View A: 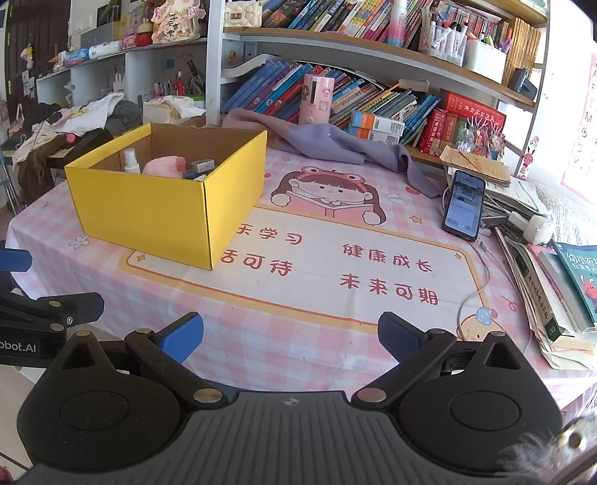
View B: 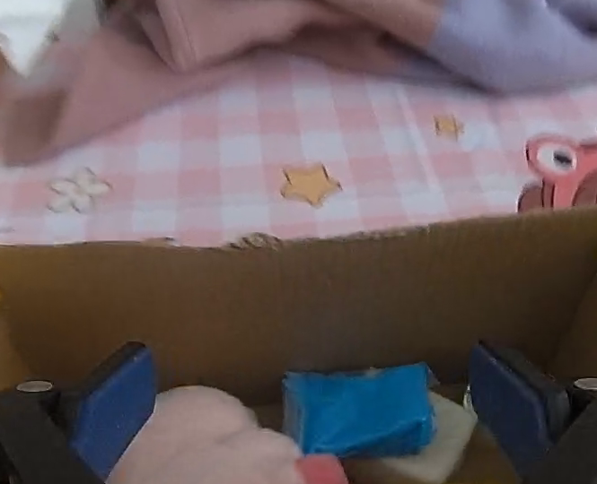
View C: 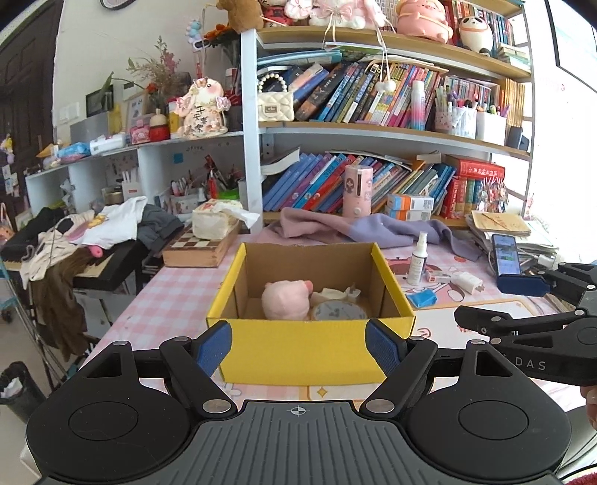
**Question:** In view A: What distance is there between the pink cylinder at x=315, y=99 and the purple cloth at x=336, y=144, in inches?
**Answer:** 5.6 inches.

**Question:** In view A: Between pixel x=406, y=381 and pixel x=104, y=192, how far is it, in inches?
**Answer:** 14.2 inches.

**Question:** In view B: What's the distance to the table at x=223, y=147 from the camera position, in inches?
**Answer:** 16.5 inches.

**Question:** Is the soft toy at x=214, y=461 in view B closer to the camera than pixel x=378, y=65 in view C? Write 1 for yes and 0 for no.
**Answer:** 1

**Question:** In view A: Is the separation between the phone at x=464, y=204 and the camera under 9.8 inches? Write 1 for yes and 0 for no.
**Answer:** 0

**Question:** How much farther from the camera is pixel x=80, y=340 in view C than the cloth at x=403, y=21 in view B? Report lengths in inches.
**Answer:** 8.7 inches.

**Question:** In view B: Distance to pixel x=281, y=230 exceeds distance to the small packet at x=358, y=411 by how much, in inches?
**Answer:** 4.8 inches.

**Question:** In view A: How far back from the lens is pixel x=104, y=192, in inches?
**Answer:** 11.4 inches.

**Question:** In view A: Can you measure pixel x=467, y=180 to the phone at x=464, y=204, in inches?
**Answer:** 2.5 inches.

